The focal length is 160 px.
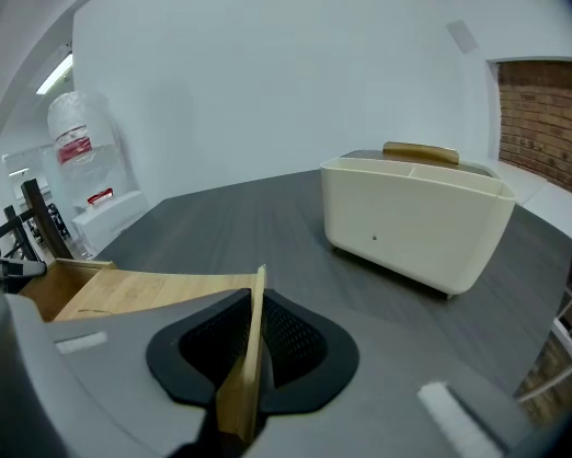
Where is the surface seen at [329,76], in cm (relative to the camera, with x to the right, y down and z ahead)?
(18.8, -57.4, 48.7)

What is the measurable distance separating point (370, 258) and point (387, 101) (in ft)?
2.500

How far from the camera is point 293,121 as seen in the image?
56.3 cm

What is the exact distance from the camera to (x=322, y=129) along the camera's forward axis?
1.950 feet

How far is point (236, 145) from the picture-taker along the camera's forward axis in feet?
1.894

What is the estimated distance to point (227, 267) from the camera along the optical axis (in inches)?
9.58

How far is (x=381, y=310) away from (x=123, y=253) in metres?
0.513

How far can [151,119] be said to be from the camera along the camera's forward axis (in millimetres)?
455

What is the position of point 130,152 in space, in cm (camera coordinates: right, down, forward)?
(-67.7, -33.0, 49.7)

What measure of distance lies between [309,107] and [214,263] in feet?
2.068

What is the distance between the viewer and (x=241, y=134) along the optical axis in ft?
1.837

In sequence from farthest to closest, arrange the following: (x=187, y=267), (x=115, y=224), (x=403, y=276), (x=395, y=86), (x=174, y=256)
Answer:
(x=395, y=86)
(x=115, y=224)
(x=174, y=256)
(x=187, y=267)
(x=403, y=276)

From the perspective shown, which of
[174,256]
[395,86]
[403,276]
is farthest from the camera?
[395,86]

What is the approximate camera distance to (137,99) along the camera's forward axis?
1.288ft

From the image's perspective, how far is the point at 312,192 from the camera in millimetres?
454

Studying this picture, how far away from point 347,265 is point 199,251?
0.826 feet

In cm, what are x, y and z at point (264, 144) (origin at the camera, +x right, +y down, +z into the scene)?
(-7.7, -33.0, 59.3)

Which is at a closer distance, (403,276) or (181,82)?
(403,276)

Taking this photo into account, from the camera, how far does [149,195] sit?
0.609m

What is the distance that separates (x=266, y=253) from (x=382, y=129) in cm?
74.7

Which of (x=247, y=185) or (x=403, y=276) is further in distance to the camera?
(x=247, y=185)

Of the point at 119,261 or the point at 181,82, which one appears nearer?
the point at 119,261

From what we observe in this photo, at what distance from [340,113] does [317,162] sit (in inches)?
8.75
